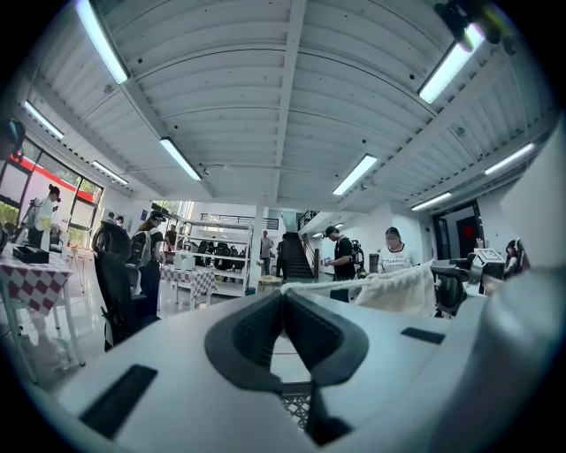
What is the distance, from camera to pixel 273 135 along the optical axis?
5.959ft

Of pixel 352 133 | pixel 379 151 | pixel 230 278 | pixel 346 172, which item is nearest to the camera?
pixel 352 133

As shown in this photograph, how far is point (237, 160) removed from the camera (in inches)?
94.38

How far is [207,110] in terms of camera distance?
4.334 feet

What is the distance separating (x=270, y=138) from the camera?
1.867 metres

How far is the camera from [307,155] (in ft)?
7.122

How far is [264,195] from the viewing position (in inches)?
148.11

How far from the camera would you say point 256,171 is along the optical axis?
2697 mm

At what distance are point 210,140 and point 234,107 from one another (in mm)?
779

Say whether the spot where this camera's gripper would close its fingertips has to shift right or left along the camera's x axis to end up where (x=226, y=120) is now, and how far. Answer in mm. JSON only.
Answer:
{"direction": "left", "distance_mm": 773}

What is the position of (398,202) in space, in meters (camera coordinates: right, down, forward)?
(3.525, -0.675, 3.180)

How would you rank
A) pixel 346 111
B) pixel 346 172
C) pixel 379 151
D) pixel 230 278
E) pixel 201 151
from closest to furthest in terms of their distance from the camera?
pixel 346 111 → pixel 379 151 → pixel 201 151 → pixel 346 172 → pixel 230 278

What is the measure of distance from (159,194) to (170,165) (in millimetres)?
1677

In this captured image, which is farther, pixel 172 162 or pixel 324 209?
pixel 324 209

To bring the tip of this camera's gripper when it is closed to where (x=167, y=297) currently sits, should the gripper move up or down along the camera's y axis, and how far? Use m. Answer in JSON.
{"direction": "down", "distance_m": 1.488}

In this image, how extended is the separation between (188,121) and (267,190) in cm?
238.4

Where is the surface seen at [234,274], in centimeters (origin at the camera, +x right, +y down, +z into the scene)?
(-108.8, 119.3, 295.5)

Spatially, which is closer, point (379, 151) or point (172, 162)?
point (379, 151)

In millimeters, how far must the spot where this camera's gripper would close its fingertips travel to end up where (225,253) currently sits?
3791

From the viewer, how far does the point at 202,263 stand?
12.503ft

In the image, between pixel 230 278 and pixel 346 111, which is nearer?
pixel 346 111

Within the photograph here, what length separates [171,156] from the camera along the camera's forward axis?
2.071 metres

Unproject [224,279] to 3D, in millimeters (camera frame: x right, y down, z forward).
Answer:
(-1758, 1703, 3791)

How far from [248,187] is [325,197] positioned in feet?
7.123

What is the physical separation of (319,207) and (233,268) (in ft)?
10.162

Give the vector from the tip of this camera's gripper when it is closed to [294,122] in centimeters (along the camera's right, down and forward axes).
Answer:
(18.9, -146.2, 145.0)

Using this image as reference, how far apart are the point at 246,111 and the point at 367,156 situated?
5.667ft
